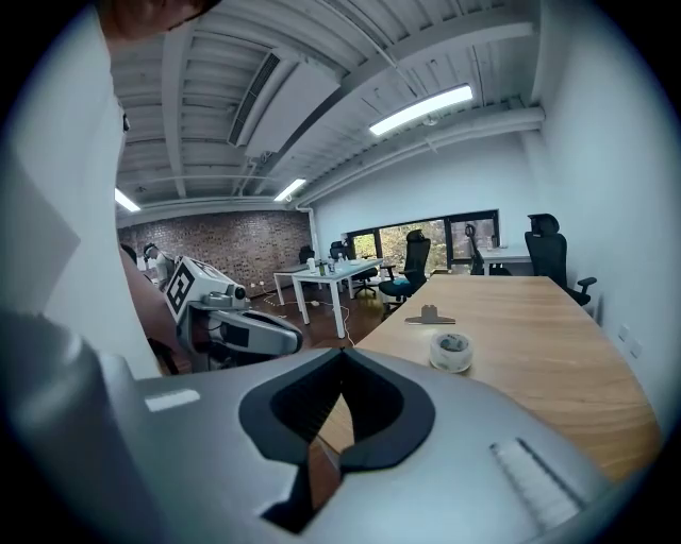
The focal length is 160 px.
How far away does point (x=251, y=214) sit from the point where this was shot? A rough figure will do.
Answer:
385 cm
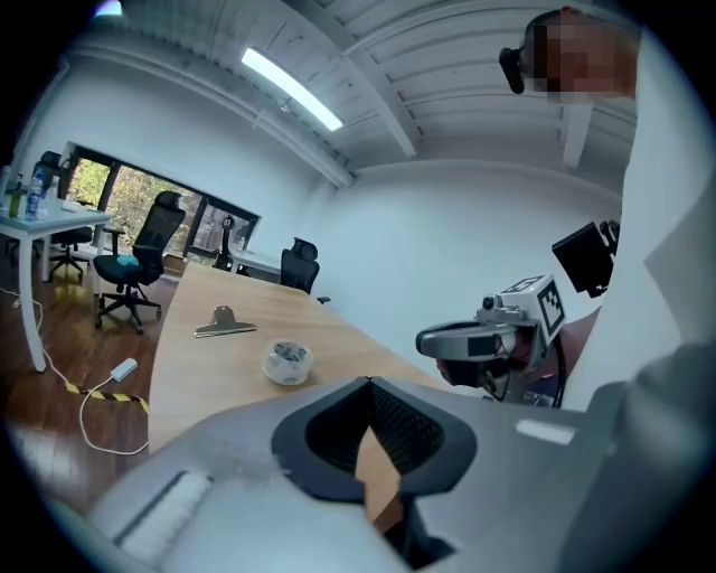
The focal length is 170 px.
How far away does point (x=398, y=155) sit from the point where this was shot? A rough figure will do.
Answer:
185 cm
